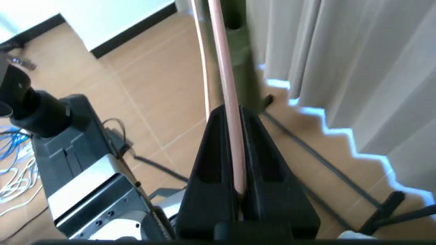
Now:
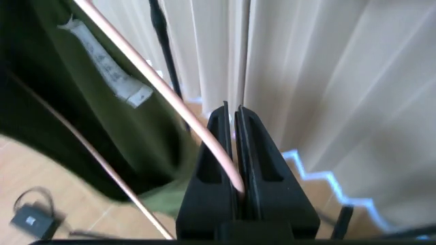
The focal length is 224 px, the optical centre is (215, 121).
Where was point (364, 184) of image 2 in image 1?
[425, 172]
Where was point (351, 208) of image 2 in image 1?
[403, 195]
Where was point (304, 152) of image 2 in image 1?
[360, 128]
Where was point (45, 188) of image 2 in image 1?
[121, 120]
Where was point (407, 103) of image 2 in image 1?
out of view
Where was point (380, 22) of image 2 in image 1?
out of view
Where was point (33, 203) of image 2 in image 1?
[112, 129]
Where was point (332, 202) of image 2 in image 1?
[381, 185]
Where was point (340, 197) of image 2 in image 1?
[392, 182]
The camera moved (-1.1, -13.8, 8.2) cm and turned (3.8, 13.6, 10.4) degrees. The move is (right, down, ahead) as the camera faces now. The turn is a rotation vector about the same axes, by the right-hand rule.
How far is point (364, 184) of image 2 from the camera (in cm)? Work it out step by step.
Same point in image 1: (425, 172)
Lens distortion: small
Corrected for the turn = (425, 172) rotated by (-3.8, -13.6, -10.4) degrees = (349, 149)
Disparity in y = 149 − 184 = -35 px
Pixels from centre = 149 − 121 = 28 px
Depth = (focal length × move down − pixels from centre × move ahead) / disparity = (224 × (-13.8) − 28 × 8.2) / (-35) = (-3091.2 − 229.6) / (-35) = -3320.8 / (-35) = 94.9 cm
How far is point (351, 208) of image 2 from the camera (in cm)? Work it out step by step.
Same point in image 1: (403, 195)
Lens distortion: small
Corrected for the turn = (403, 195) rotated by (-3.8, -13.6, -10.4) degrees = (338, 173)
Disparity in y = 173 − 208 = -35 px
Pixels from centre = 173 − 121 = 52 px
Depth = (focal length × move down − pixels from centre × move ahead) / disparity = (224 × (-13.8) − 52 × 8.2) / (-35) = (-3091.2 − 426.4) / (-35) = -3517.6 / (-35) = 100.5 cm
